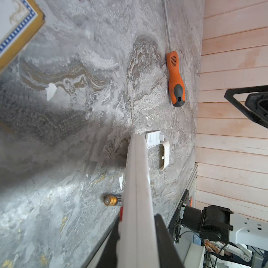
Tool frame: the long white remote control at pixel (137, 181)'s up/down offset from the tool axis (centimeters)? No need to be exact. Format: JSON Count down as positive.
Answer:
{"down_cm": -2}
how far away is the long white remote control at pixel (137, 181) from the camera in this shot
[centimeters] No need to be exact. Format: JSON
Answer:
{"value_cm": 10}
